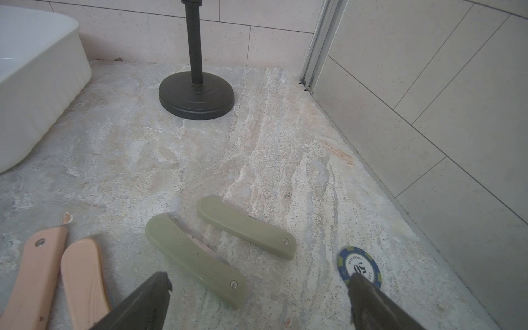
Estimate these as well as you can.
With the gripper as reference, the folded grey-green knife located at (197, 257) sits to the left.
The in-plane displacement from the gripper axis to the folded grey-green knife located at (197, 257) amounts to 5.0 centimeters left and 3.8 centimeters down.
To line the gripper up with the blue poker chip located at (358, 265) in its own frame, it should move 9.7 centimeters right and 6.7 centimeters down.
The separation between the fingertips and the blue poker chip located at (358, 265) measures 13.2 centimeters.
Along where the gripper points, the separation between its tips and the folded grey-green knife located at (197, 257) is 4.4 centimeters.
